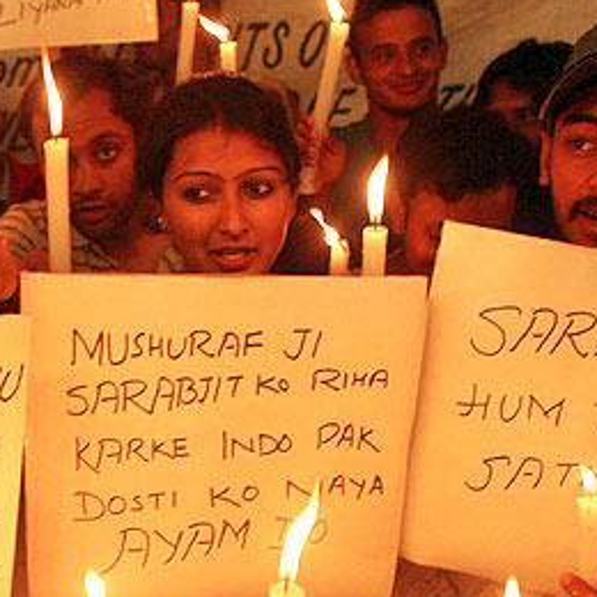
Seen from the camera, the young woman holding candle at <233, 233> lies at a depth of 1.6 m.
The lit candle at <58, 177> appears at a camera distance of 1.3 m.
